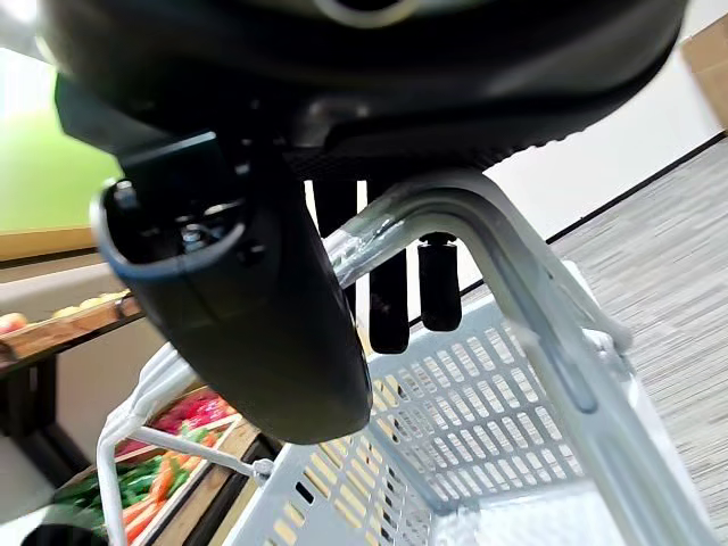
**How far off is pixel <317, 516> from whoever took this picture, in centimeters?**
29.2 centimeters

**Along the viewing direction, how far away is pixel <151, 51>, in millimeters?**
43 millimeters

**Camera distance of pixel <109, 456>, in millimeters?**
199 millimeters

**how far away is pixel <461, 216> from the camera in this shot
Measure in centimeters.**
7.5 centimeters

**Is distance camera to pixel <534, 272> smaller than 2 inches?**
no

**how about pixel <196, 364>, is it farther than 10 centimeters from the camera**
no

